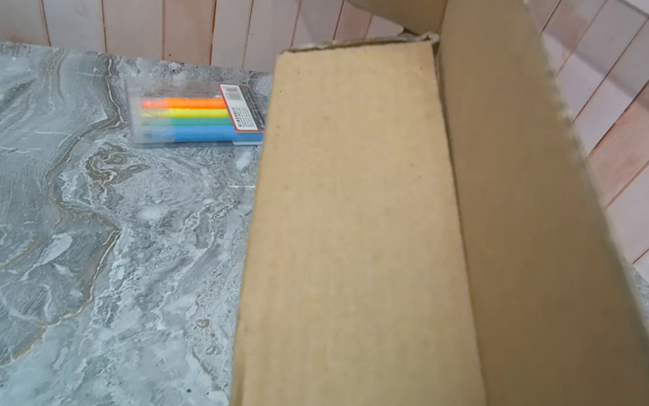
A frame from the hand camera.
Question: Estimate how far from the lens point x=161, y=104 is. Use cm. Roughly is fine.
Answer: 44 centimetres

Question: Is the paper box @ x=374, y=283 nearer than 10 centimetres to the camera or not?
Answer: yes

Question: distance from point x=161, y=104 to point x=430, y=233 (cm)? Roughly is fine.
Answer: 41 centimetres

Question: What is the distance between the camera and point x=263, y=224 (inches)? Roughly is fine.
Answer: 4 inches

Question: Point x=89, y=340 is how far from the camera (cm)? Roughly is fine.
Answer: 27 centimetres

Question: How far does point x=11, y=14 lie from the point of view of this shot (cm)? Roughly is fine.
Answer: 53 centimetres

